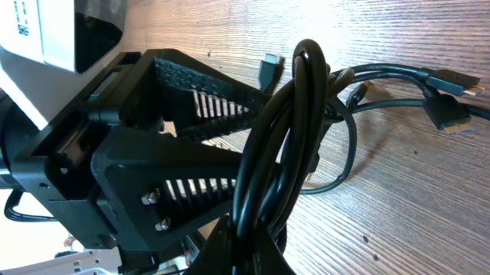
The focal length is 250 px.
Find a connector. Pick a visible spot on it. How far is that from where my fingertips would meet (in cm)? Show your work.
Where the fingertips would meet: at (241, 228), depth ≈ 9.5 cm
Connector: at (448, 114), depth ≈ 14.1 cm
Ahead = object depth - fingertip depth = 14.1 - 9.5 = 4.6 cm
Right of the fingertips ≈ 11.9 cm
Down from the fingertips ≈ -4.8 cm
Distance = √(ahead² + right² + down²) = √(4.6² + 11.9² + (-4.8)²) = 13.6 cm
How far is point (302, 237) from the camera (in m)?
0.295
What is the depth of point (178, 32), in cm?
48.4
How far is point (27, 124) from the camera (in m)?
0.112
